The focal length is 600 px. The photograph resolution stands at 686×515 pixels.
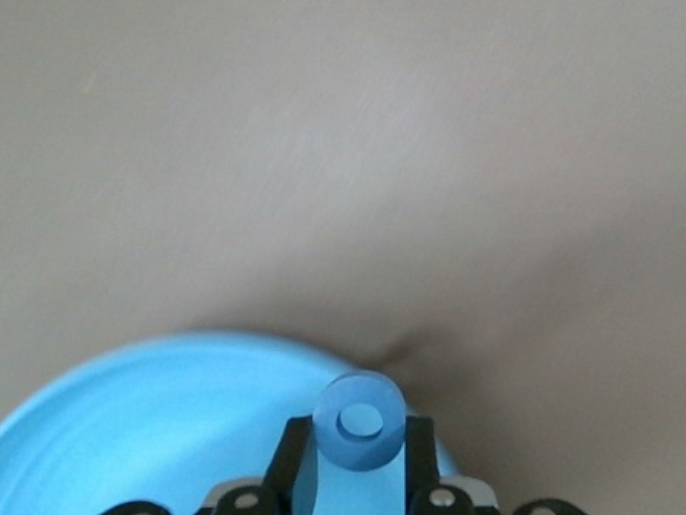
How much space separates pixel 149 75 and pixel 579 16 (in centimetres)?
17.6

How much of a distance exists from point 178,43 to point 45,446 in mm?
160

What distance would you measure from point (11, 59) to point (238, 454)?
0.579 ft

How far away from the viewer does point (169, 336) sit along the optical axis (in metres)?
0.240

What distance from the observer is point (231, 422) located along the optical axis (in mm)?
235

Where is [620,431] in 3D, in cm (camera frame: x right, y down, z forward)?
(11.5, 7.2, 23.9)

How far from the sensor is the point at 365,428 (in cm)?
16.0

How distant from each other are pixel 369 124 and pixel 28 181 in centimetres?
13.4

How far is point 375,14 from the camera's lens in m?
0.234

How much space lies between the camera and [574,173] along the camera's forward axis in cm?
23.5

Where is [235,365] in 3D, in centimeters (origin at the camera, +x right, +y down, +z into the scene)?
(-4.0, 4.0, 22.9)

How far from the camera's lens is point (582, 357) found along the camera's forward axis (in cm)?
23.8

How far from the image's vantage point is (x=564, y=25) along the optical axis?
232 mm

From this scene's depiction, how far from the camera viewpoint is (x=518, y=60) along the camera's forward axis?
23.3 centimetres

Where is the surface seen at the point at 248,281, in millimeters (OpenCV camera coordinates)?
(-37, 9, 239)

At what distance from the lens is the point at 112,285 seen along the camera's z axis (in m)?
0.240

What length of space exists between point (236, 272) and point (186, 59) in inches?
3.40
